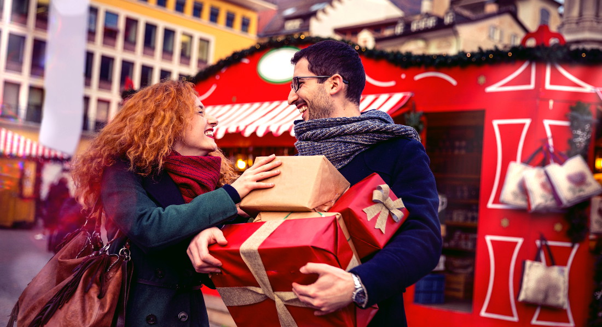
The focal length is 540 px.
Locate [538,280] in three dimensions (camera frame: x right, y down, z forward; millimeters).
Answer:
(2525, 1249, 5699)

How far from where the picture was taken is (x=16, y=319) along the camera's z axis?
204cm

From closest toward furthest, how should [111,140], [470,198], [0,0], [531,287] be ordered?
1. [111,140]
2. [531,287]
3. [470,198]
4. [0,0]

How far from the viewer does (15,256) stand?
11.1m

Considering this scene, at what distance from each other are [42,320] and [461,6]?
32343mm

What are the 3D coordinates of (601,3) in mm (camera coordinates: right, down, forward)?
(7741, -4142, 13812)

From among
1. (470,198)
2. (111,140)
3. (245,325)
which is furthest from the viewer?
(470,198)

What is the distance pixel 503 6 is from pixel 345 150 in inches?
1243

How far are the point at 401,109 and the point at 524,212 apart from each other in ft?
5.94

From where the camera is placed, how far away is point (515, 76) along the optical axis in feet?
20.0

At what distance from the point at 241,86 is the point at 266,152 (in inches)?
46.1

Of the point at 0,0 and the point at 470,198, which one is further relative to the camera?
the point at 0,0

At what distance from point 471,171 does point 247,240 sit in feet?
21.1

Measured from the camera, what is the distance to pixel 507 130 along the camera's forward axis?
6090 millimetres

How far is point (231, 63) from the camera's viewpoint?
28.2 ft

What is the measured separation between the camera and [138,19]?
1448 inches

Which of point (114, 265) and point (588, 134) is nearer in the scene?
point (114, 265)

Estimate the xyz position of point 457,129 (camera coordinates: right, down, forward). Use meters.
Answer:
(2.26, -0.48, 7.71)

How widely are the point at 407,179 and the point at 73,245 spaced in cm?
132

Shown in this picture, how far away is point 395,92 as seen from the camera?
6.75 m

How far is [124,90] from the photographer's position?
880 centimetres

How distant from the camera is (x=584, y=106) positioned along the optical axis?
19.2 ft
